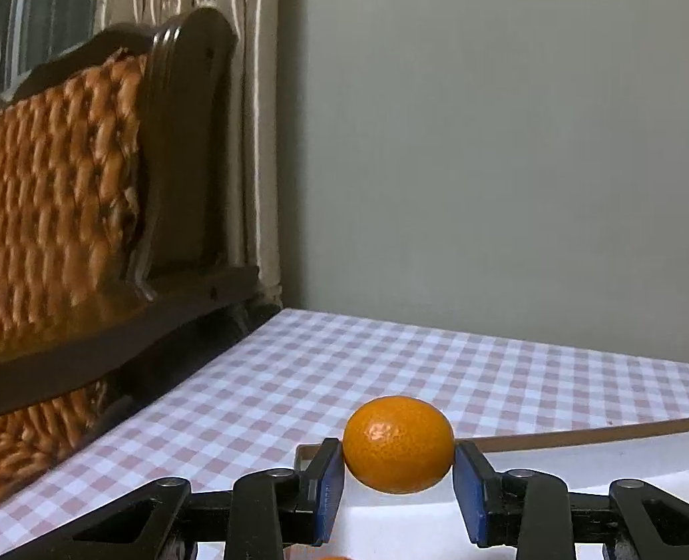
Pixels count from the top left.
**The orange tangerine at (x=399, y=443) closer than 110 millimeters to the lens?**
no

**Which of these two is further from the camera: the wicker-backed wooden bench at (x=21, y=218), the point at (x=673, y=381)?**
It would be the wicker-backed wooden bench at (x=21, y=218).

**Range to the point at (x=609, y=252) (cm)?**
It's 50.5 centimeters away.

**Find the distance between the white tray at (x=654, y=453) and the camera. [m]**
I'd estimate 0.266 meters.

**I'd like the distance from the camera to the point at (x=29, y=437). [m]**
I'd estimate 0.602 meters.

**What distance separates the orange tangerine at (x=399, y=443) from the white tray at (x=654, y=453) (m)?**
Approximately 0.237 meters.

